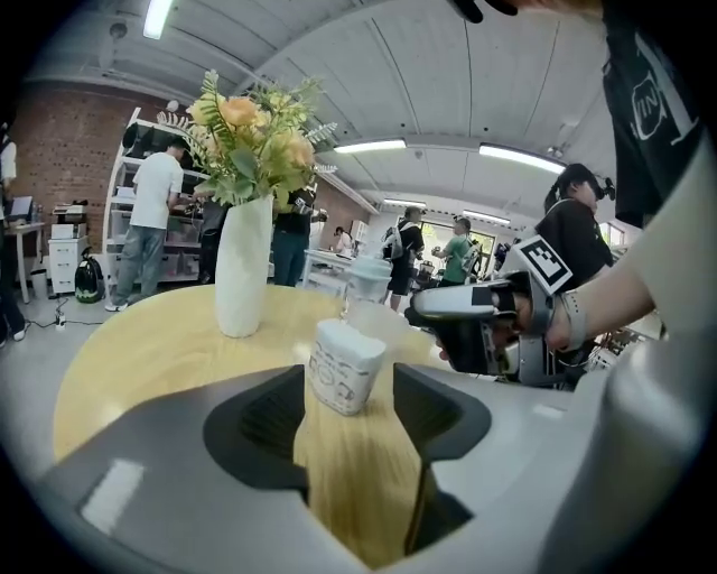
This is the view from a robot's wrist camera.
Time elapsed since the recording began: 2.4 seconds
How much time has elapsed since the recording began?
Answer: 2.4 seconds.
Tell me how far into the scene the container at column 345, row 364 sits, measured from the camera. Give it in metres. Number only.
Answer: 0.13
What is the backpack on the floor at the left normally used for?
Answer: It is normally used for carrying personal belongings on one's back.
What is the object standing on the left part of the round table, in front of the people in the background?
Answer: A white vase of flowers.
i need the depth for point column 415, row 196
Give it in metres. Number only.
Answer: 4.42
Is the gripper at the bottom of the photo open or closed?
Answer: It is open.
